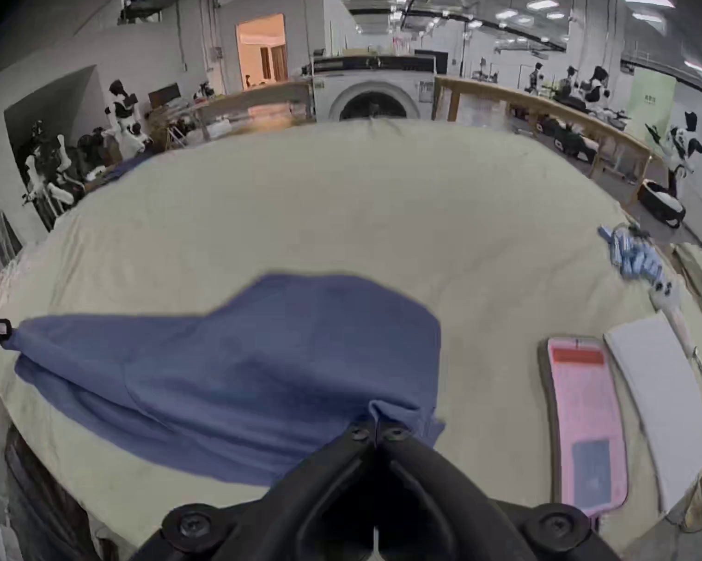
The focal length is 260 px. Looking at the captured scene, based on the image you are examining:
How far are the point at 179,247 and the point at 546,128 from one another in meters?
5.405

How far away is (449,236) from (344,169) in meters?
0.259

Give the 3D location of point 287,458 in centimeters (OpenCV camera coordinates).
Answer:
(-3.9, 10.1, 12.6)

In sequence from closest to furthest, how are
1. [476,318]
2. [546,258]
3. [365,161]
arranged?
[476,318] → [546,258] → [365,161]

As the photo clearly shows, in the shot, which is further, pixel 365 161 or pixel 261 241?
pixel 365 161

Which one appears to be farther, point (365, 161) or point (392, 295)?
point (365, 161)

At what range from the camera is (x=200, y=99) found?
1361 mm

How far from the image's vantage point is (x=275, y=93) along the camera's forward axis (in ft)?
3.951

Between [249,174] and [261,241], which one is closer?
[261,241]

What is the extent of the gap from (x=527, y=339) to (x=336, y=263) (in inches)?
8.10

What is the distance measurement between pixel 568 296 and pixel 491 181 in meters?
0.285

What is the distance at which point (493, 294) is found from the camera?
0.776 ft

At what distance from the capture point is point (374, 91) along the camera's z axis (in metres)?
1.080

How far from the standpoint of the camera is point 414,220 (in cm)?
32.9

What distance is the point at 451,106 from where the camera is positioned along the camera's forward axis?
111.0cm

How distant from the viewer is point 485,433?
0.148 m

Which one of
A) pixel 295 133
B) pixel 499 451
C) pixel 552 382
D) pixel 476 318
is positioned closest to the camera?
pixel 499 451

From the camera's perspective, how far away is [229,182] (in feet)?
1.602

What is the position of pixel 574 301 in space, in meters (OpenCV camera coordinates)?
(0.249, 0.018, 0.222)

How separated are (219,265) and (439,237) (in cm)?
26.7

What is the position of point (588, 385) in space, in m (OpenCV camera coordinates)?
(0.203, 0.086, 0.150)

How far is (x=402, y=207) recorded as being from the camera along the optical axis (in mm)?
355

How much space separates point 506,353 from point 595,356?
101 mm
